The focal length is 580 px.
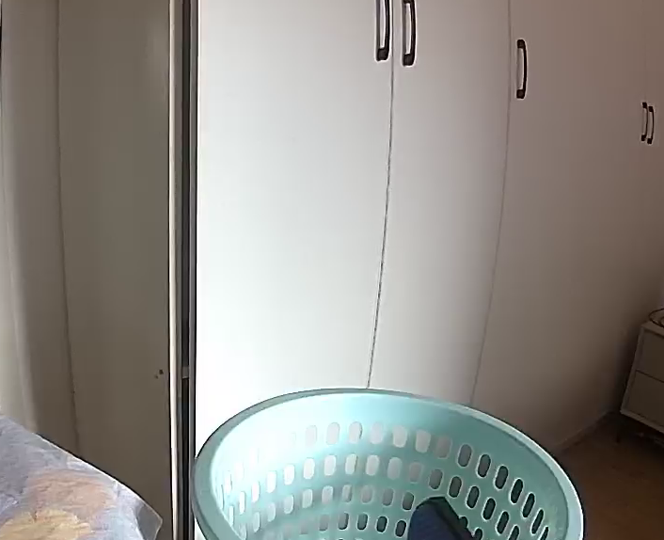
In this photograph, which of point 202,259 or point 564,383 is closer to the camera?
point 202,259

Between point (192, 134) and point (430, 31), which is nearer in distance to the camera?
point (192, 134)

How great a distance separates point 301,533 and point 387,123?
0.64 metres

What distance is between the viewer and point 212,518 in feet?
1.00

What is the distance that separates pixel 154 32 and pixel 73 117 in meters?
0.40

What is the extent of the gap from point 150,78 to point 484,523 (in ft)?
2.17

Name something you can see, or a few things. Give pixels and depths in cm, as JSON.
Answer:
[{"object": "upright mint-green perforated basket", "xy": [382, 494], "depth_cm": 49.6}]

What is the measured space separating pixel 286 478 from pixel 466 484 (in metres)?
0.15

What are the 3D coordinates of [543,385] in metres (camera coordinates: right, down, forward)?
(0.598, 0.293, 1.515)

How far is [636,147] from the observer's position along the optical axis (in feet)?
5.39

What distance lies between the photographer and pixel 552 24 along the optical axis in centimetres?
119.9

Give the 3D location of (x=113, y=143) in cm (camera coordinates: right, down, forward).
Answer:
(-33.6, -20.9, 85.9)

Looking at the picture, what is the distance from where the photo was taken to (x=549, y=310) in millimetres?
1431

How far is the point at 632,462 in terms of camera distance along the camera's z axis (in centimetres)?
174.2

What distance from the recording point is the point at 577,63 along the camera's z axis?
1.30m

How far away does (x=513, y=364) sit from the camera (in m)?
1.37

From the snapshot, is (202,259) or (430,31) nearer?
(202,259)

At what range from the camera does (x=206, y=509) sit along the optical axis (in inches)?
12.27
